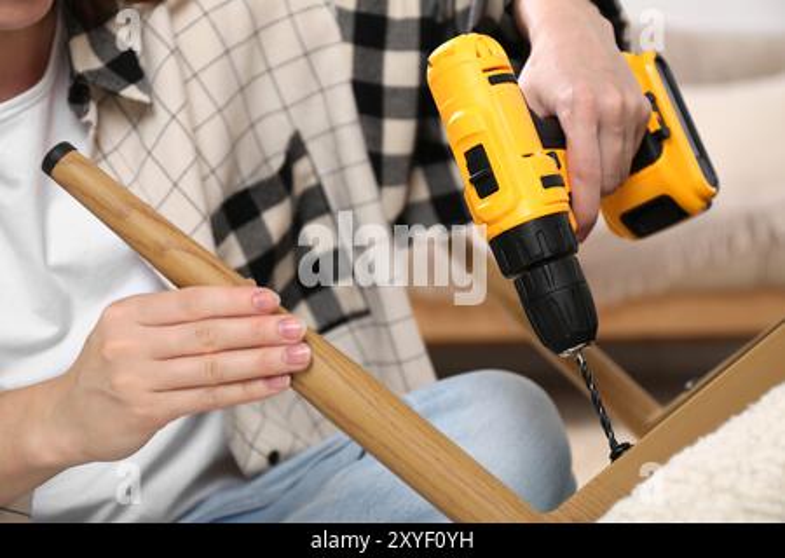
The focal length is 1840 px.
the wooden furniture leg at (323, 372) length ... 32cm.
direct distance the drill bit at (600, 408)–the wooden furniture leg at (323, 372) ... 23cm.
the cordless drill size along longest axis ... 27cm.
